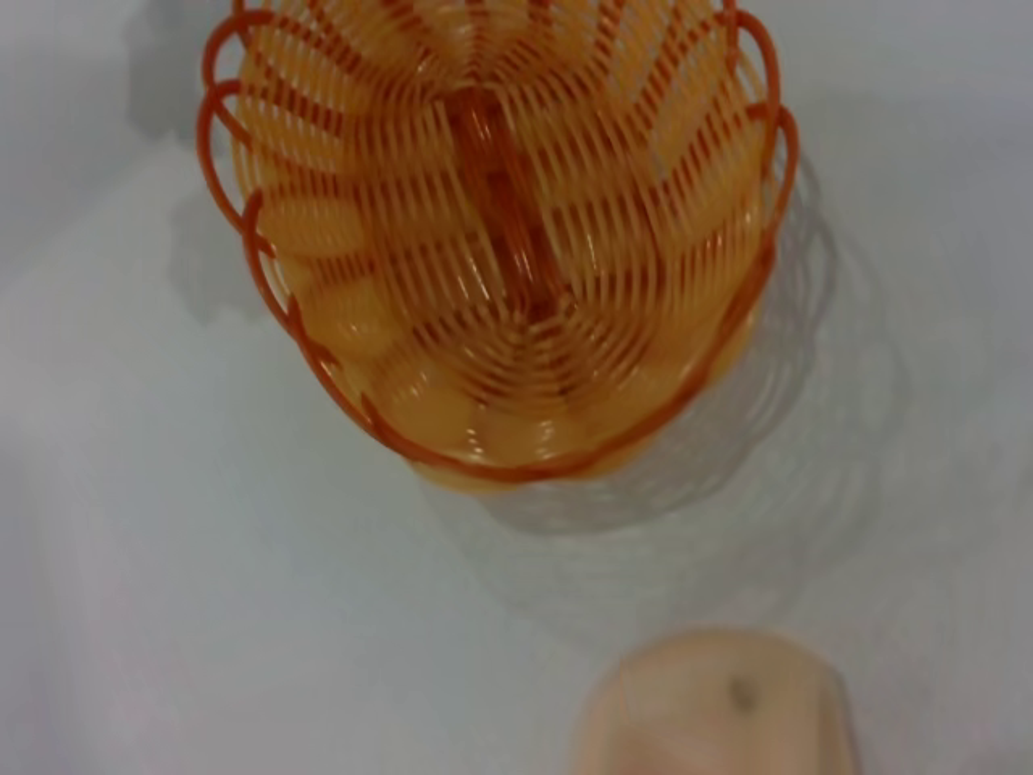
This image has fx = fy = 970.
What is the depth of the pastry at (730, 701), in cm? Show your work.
True size ~ 6.1 cm
Opposite edges: (588, 701), (846, 701)
Size in pixels = 846 - 588 = 258 px
Distance from the camera = focal length * true size / size in pixels = 970 * 6.1 / 258 = 22.9 cm
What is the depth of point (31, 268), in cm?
31.3
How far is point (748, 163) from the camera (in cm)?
24.6
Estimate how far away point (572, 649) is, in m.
0.247
